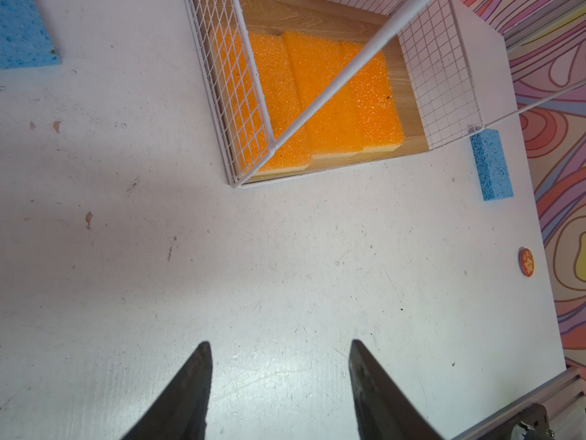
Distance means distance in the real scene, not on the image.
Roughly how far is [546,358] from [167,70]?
0.728 meters

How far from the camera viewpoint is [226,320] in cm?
20.0

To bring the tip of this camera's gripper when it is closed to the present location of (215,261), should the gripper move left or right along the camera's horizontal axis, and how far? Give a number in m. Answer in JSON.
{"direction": "left", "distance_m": 0.059}

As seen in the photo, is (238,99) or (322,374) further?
(322,374)

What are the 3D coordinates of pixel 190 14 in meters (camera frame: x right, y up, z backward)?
(-0.095, 0.177, -0.218)

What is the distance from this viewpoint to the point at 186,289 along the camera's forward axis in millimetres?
188

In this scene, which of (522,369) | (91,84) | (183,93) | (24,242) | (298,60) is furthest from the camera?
(522,369)

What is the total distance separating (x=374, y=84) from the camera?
0.286m

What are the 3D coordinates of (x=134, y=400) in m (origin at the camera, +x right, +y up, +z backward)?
(-0.107, -0.114, -0.163)

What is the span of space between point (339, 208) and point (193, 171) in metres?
0.158

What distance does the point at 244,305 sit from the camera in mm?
209

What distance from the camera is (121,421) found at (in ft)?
0.516

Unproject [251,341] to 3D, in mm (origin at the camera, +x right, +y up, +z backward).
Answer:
(-36, -96, -208)

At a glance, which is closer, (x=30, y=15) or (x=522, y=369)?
(x=30, y=15)

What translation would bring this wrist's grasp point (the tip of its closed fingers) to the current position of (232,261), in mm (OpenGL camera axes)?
(-47, 16, -114)

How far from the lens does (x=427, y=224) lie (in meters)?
0.356

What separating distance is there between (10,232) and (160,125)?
11.4cm

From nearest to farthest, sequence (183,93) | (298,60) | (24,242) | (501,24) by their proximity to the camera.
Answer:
(24,242)
(183,93)
(298,60)
(501,24)

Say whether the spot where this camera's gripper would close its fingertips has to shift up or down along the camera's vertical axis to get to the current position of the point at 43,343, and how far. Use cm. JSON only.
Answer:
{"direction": "down", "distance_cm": 2.1}

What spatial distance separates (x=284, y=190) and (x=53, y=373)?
0.206 meters

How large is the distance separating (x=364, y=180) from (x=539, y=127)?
606 millimetres

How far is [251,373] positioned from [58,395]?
126 millimetres

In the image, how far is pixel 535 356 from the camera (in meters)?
0.458

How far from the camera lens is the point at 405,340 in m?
0.302

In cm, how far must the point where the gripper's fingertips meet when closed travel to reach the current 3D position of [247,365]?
13.0

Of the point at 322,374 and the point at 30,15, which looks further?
the point at 322,374

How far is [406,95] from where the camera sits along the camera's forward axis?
0.349 m
